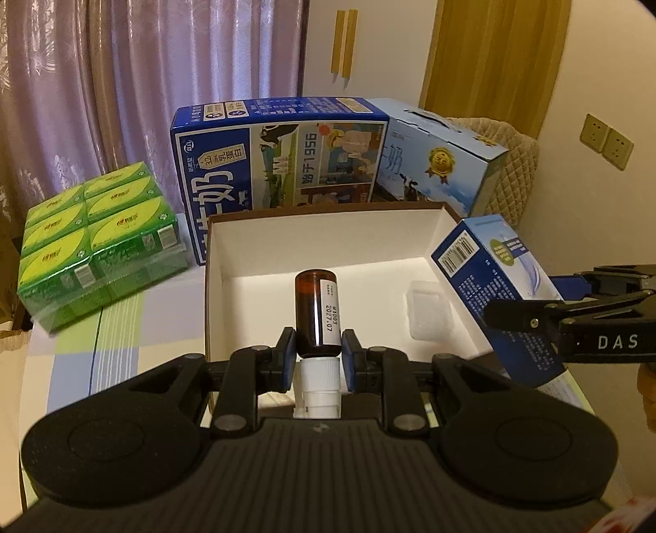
**The small amber bottle width?**
2.1 centimetres.

**Depth reading at the small amber bottle?**
15.2 centimetres.

